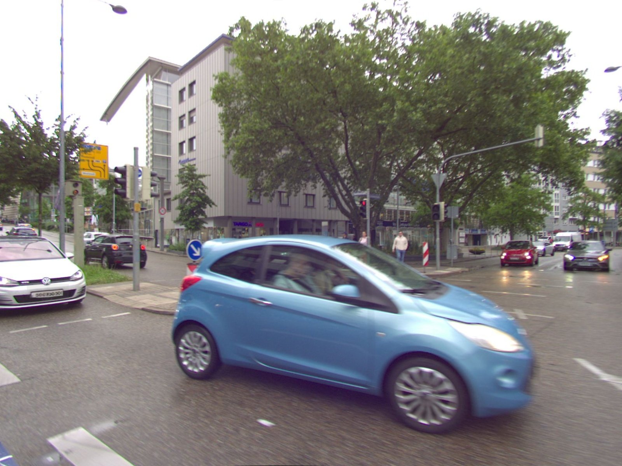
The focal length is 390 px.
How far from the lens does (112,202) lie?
41121 mm

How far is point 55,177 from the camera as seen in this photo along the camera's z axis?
15.7m

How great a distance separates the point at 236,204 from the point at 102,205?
1580 cm

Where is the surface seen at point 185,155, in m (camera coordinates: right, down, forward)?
(-14.66, -8.77, 44.06)

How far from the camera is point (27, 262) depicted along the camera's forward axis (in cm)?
737

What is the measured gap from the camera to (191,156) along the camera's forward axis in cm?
4287

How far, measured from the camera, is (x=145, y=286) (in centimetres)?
991

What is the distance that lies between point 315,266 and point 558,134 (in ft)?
72.9

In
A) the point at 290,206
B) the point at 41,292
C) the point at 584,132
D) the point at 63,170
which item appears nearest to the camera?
the point at 41,292

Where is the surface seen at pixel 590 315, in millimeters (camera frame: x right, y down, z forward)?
(5102, 1467, 7564)

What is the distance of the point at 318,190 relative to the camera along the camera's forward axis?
153ft

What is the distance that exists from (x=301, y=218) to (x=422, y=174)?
14027 millimetres

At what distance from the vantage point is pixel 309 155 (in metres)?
30.3

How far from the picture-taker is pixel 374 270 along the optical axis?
4.00 metres

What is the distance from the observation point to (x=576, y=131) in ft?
106

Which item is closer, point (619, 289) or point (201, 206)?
point (619, 289)

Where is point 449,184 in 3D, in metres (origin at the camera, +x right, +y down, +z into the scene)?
(11.98, -4.10, 34.83)

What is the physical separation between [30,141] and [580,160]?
119 ft

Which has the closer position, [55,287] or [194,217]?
[55,287]

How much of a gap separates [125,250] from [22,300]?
27.5ft

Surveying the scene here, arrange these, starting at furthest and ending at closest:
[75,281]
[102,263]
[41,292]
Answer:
[102,263]
[75,281]
[41,292]

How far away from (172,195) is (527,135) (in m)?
37.8

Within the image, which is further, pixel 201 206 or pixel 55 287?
pixel 201 206
